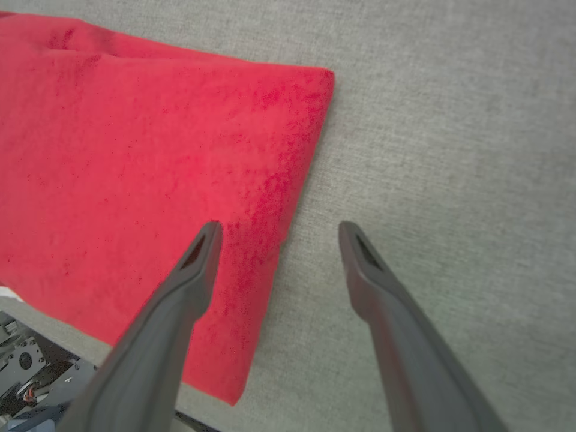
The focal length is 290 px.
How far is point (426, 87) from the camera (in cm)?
13.5
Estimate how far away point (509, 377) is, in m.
0.123
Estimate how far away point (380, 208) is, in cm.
13.5
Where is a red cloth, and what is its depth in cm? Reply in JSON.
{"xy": [91, 150], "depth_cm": 14.1}
